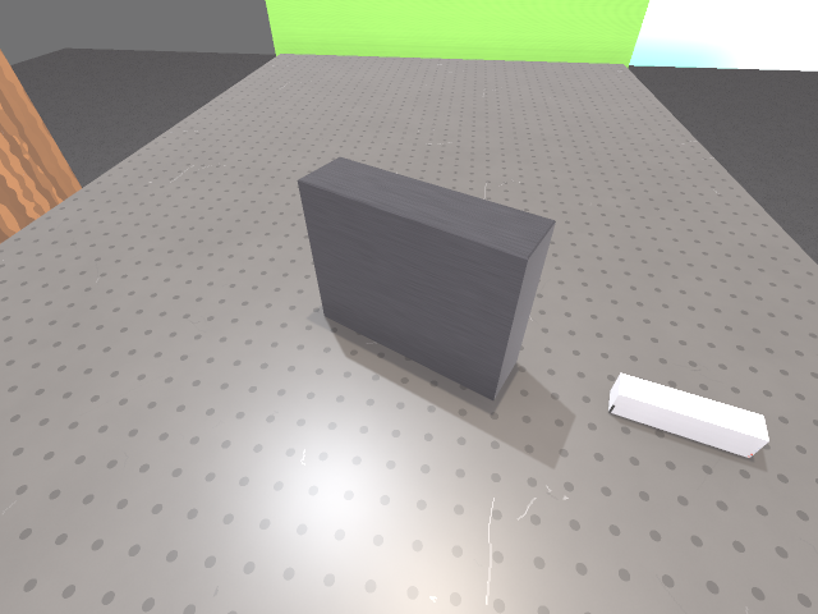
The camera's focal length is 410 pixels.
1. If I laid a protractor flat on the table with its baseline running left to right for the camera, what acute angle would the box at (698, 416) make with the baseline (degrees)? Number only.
23
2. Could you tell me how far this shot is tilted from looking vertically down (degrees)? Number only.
47
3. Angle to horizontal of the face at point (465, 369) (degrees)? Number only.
90
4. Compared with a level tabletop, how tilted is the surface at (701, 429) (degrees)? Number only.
90
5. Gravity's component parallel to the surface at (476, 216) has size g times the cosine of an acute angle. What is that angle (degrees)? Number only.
90
